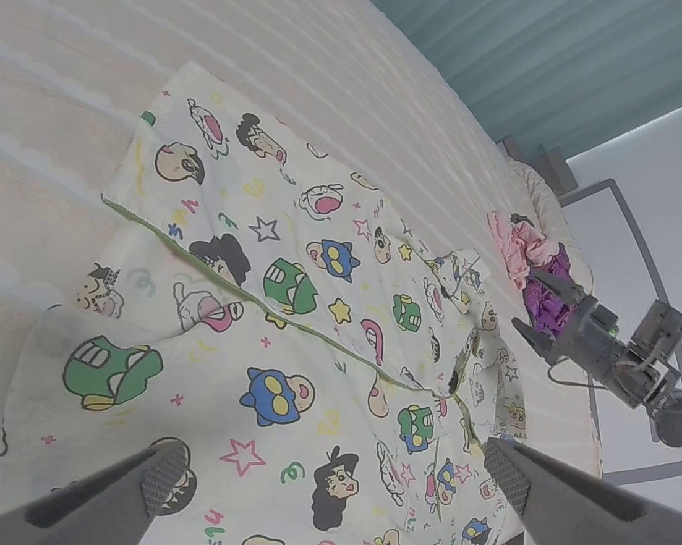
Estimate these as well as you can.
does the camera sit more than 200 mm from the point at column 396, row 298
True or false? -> true
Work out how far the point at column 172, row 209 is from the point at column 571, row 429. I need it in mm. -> 1134
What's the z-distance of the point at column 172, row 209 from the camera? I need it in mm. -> 195
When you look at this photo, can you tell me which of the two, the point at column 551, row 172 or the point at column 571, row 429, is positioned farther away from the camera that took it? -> point at column 551, row 172
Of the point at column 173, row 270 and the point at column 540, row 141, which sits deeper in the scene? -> point at column 540, row 141
